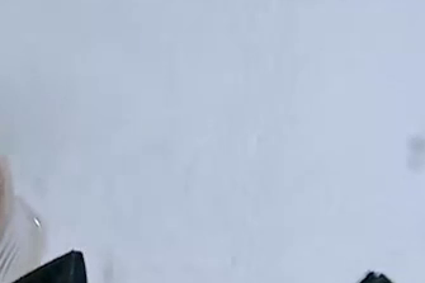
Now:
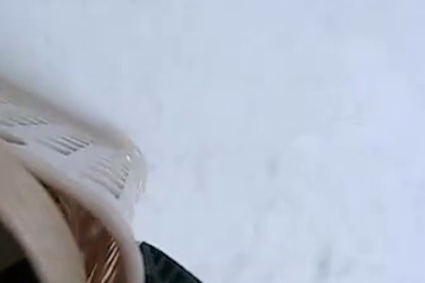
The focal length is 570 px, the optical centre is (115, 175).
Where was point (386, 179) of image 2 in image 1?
[146, 192]
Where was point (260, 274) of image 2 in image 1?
out of view
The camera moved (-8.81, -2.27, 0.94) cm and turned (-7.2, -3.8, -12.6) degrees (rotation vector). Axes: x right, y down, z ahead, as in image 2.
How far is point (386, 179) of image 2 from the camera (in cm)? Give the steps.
In image 1: (146, 192)
Lens distortion: small
Without the rotation = (146, 192) rotated by (7.2, 3.8, 12.6) degrees = (187, 131)
Parallax in x = 187 - 386 = -199 px
Pixels from centre = 187 - 115 = 72 px
Depth = (focal length * move right - pixels from centre * move ahead) / parallax = (570 * (-8.81) - 72 * 0.94) / (-199) = (-5021.7 - 67.68) / (-199) = -5089.38 / (-199) = 25.6 cm
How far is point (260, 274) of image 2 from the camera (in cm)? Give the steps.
In image 1: out of view, so can't triangulate
Depth by eye: about 25.8 cm
